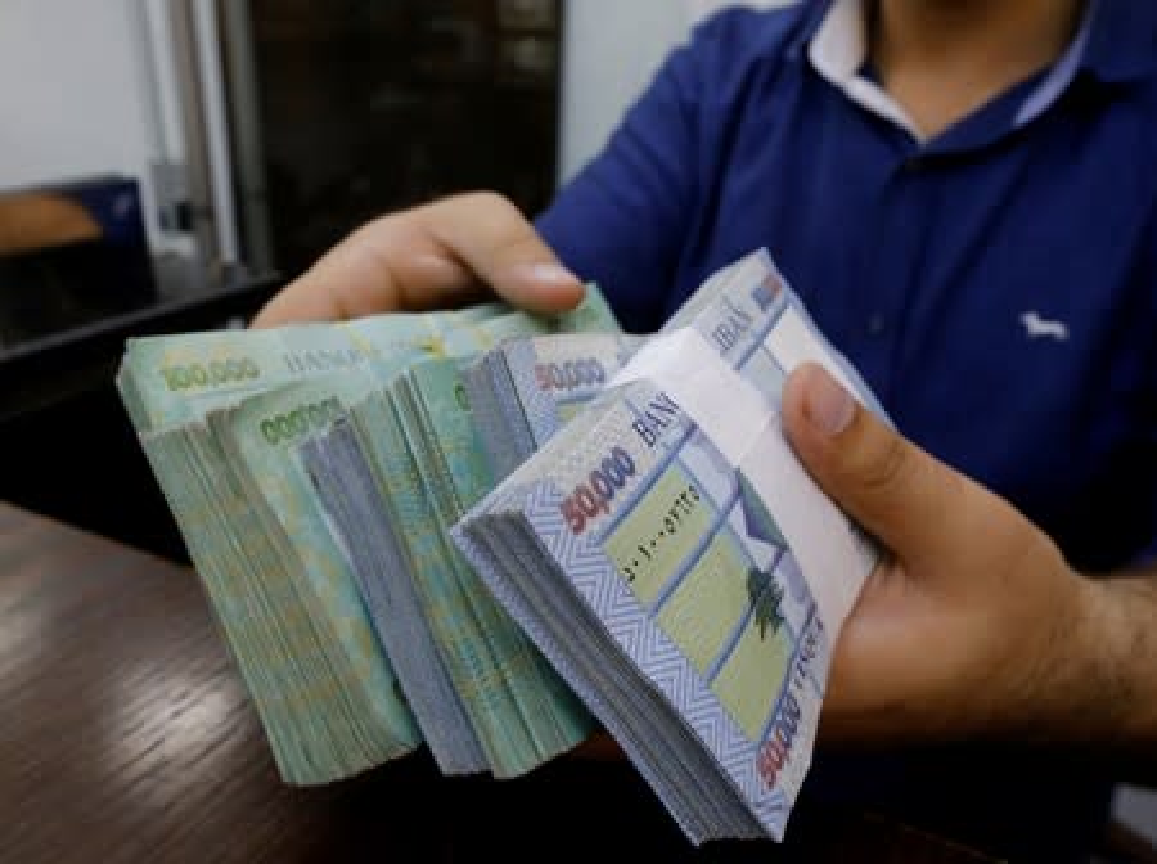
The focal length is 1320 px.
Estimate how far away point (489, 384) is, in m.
0.310
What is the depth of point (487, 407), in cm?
31.1
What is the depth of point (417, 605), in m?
0.311
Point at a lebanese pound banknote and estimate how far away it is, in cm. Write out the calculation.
Position in the image: (690, 556)
Edges: (690, 304), (695, 839)
Size in the image = √((695 − 690)² + (839 − 304)²) = 535 px
Actual size ≈ 12.0 cm
Distance from the camera = focal length × actual size ÷ size in the image = 1320 × 12.0 ÷ 535 = 29.6 cm
